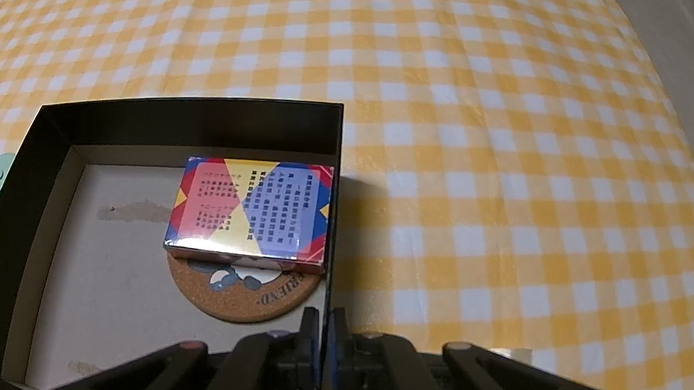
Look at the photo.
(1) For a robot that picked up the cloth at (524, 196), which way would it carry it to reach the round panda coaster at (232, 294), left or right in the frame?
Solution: left
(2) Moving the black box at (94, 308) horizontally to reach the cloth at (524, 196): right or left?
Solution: right
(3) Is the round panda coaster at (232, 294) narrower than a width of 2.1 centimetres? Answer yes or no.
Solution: no
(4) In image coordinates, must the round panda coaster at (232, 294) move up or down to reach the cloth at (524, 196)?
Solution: up
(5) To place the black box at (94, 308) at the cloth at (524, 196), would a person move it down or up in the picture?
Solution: up
